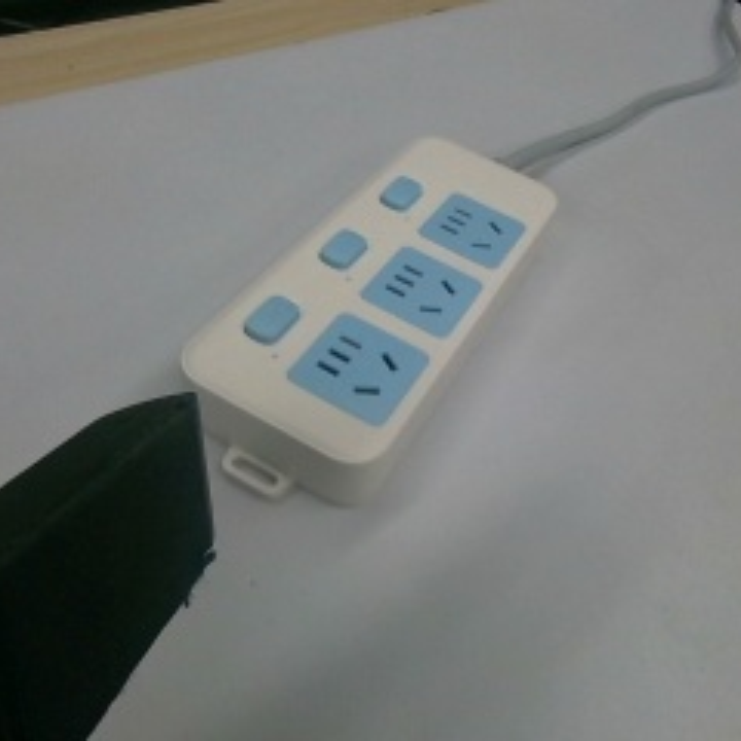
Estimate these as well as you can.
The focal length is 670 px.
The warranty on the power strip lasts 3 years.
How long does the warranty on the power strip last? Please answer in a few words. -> 3 years
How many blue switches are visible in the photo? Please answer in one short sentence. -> There are three blue switches.
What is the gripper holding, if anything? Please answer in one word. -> Nothing
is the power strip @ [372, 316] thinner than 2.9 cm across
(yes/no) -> no
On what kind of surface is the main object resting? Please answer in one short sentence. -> It is resting on a flat, pale grey surface.
